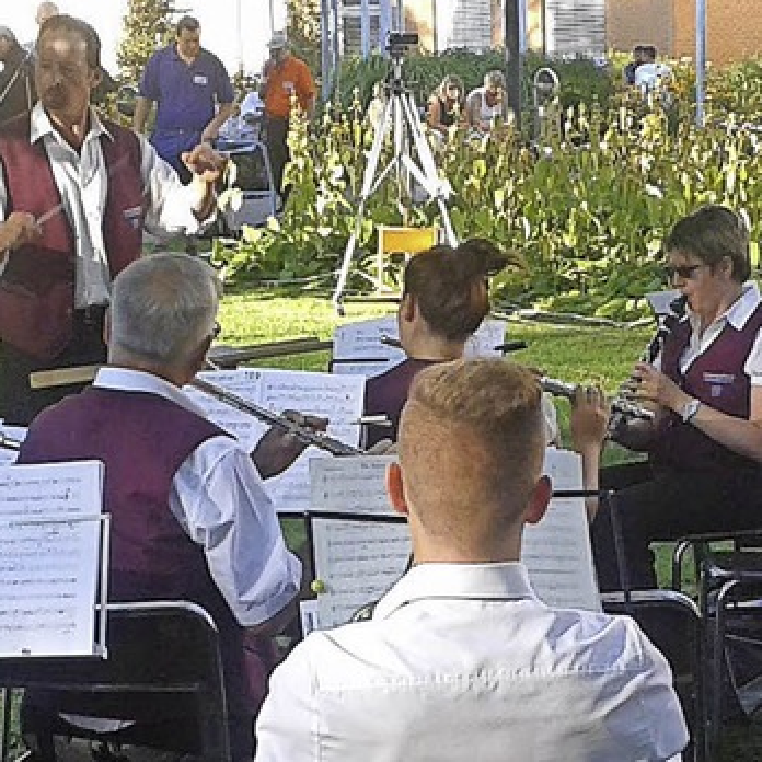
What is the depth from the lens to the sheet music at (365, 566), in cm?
318.2
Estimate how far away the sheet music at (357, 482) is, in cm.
317.4
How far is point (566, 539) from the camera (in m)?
3.109
